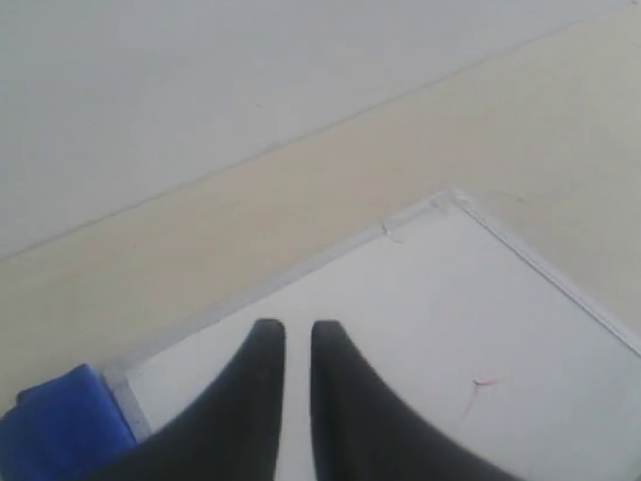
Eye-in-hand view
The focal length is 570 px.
**point (x=416, y=113) or point (x=483, y=383) nearer to camera
Format: JSON**
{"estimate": "point (x=483, y=383)"}

